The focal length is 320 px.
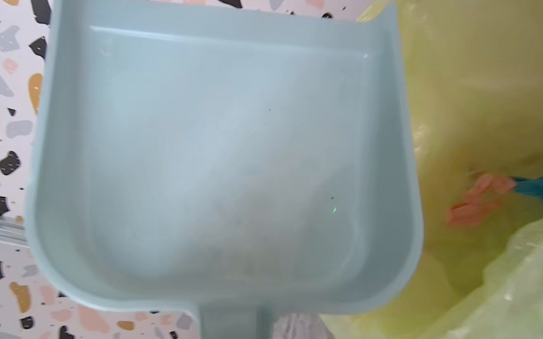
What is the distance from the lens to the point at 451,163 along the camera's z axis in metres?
0.416

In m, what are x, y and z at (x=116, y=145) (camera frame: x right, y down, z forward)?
(-0.059, -0.008, 0.117)

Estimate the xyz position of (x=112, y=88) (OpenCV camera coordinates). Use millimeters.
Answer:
(-62, -29, 122)

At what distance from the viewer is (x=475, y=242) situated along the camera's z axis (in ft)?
1.298

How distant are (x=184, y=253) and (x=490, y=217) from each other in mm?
395

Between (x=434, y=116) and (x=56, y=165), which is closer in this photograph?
(x=56, y=165)

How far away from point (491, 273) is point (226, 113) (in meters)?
0.140

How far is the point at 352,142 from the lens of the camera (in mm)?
139

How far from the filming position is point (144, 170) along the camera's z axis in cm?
11.7

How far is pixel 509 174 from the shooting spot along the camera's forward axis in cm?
40.0

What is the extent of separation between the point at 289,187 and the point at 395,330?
4.33 inches

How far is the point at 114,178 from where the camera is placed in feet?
0.370

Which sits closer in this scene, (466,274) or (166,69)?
(166,69)

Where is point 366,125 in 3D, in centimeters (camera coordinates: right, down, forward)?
(3.7, -1.5, 14.0)

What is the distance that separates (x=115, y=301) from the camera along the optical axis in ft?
0.262

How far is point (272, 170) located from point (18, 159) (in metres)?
0.561

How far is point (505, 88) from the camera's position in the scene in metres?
0.292

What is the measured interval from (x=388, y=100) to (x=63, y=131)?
12.1 cm

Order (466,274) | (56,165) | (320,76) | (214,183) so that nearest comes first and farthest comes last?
1. (56,165)
2. (214,183)
3. (320,76)
4. (466,274)

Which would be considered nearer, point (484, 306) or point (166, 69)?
point (166, 69)

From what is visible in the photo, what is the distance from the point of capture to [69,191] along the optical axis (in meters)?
0.101

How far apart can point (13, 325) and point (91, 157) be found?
1.812 ft

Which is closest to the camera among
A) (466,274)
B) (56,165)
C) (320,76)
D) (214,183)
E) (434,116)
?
(56,165)
